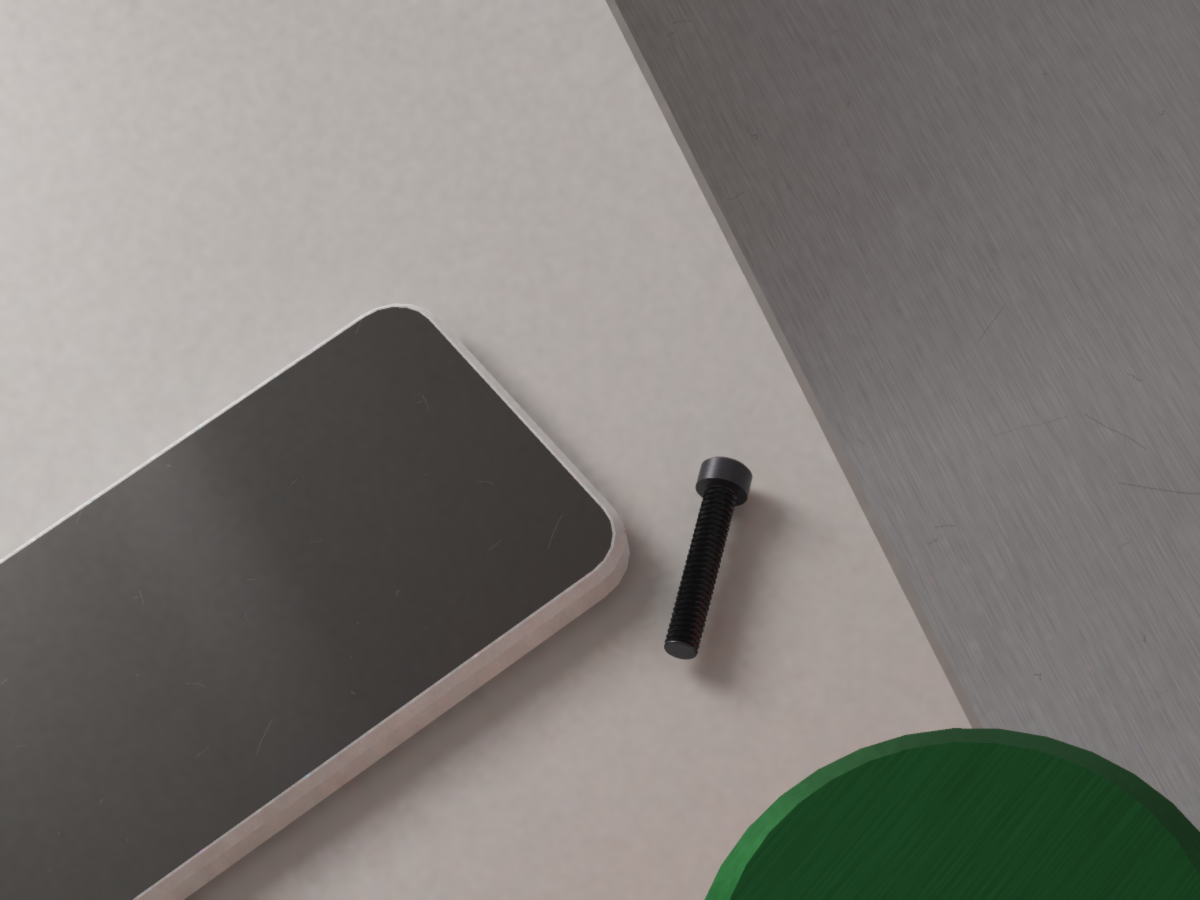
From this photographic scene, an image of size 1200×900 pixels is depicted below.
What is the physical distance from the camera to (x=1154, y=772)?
1.510m

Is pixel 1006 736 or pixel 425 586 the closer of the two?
pixel 1006 736

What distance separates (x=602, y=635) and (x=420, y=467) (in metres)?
0.046

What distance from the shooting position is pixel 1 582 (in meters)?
0.533

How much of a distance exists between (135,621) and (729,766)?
0.354 feet

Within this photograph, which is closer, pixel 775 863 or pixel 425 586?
pixel 775 863

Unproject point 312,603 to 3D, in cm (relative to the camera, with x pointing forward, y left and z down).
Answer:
(52.0, 5.0, 2.7)

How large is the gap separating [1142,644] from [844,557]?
1.062 meters

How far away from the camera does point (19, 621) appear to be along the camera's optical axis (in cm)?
52.8

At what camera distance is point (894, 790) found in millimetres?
357

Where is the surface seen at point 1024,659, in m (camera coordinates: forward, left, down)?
(1.556, -0.220, 0.108)

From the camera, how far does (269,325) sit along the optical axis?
565 millimetres

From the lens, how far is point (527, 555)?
0.519 metres

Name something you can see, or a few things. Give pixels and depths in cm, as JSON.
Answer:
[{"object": "bolt", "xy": [706, 551], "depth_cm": 51.4}]

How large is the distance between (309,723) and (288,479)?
0.050 m

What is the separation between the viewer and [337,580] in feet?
1.713

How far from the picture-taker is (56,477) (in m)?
0.554

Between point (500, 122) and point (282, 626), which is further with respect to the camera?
point (500, 122)
